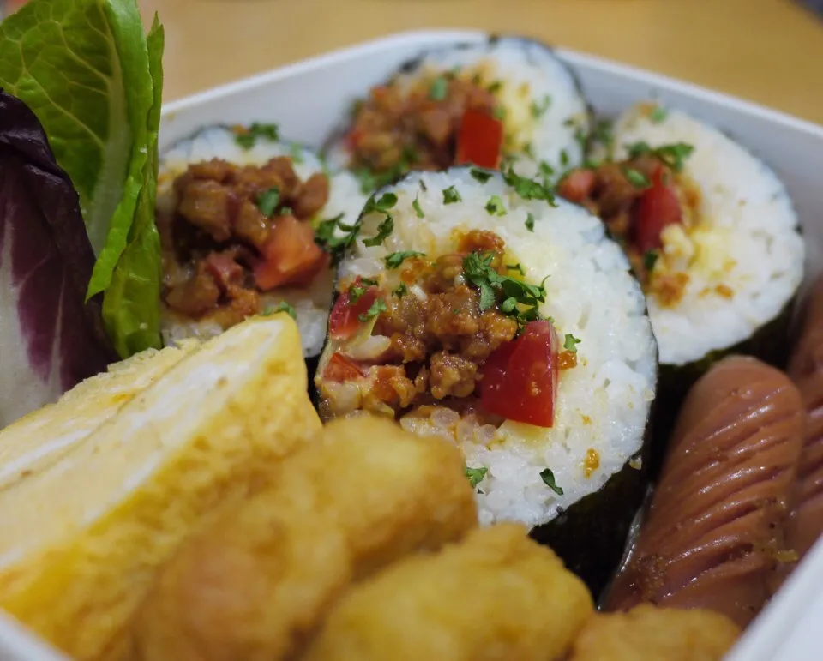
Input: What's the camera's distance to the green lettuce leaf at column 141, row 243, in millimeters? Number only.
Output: 151
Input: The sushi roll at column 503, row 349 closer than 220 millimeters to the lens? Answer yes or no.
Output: Yes
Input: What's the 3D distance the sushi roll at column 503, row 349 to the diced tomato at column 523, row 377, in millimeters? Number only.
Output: 4
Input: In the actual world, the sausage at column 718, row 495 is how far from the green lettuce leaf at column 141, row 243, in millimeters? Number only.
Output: 85
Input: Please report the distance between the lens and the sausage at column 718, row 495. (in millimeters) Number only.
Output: 145
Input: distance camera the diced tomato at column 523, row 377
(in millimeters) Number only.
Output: 141
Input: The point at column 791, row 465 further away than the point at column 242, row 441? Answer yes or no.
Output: Yes
